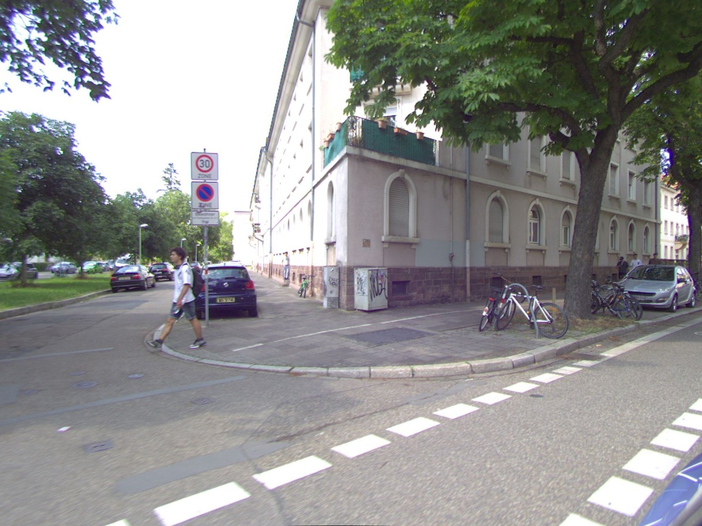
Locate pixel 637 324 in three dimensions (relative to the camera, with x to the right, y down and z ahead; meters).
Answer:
(6.73, 1.39, 10.40)

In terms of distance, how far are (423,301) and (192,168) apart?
7.40 metres

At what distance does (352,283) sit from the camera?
36.8 ft

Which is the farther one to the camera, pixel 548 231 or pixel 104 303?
pixel 548 231

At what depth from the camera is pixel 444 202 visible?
13.8 meters

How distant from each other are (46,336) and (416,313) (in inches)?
313

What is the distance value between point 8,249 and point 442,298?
69.3 ft

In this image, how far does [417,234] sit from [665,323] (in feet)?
21.6

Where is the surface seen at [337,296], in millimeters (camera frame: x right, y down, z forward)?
(-354, 889, 11808)

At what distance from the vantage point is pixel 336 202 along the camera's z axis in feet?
40.8

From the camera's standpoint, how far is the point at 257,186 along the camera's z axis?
53.3 m

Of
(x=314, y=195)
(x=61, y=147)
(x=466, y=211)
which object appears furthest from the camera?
(x=61, y=147)

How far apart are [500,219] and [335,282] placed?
777cm

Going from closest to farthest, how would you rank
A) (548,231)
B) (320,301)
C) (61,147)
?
(320,301)
(548,231)
(61,147)

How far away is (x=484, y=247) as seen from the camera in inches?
604

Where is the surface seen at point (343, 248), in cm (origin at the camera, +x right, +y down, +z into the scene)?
(-19, -38, 1172)

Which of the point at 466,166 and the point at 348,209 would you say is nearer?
the point at 348,209

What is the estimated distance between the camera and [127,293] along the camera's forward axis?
20843 millimetres

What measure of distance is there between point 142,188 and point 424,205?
43.8 meters

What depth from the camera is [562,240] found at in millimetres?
19534

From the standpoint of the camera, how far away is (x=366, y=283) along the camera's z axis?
432 inches

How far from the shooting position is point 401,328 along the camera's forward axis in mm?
8903

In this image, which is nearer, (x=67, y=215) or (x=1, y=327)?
(x=1, y=327)
